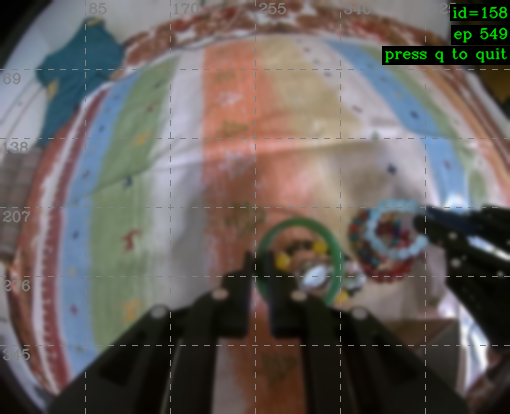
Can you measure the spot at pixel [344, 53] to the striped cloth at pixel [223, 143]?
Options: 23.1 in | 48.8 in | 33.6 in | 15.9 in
15.9 in
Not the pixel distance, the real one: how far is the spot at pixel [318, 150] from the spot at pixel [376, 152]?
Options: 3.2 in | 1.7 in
3.2 in
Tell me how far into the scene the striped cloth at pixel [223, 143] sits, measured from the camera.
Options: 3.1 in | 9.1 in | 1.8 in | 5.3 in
9.1 in
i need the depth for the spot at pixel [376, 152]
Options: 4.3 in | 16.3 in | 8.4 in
8.4 in
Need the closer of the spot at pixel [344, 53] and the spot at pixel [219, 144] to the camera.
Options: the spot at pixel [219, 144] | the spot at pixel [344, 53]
the spot at pixel [219, 144]
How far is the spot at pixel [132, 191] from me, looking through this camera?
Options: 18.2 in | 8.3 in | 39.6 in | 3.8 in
8.3 in
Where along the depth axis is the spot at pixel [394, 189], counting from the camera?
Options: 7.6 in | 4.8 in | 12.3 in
7.6 in
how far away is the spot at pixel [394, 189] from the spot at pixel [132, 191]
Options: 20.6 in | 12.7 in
12.7 in
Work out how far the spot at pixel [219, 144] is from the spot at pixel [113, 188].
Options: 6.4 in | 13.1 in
6.4 in
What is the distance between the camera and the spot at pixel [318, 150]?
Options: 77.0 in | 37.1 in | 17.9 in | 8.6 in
8.6 in
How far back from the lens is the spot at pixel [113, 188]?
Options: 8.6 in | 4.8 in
8.6 in
